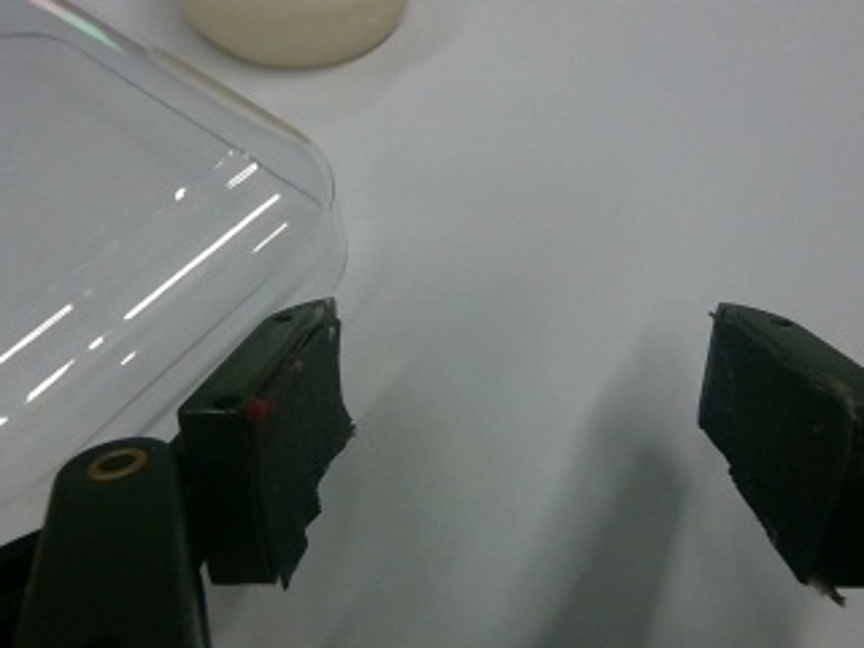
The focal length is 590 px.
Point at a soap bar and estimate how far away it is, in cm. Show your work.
Location: (276, 33)
Edge pixels: (201, 33), (387, 33)
Span in pixels = 387 − 201 = 186 px
Physical span ≈ 5.1 cm
Depth = focal length × physical span / span in pixels = 590 × 5.1 / 186 = 16.2 cm
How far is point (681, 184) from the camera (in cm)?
15.5
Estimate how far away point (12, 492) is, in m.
0.101
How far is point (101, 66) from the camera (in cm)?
16.2
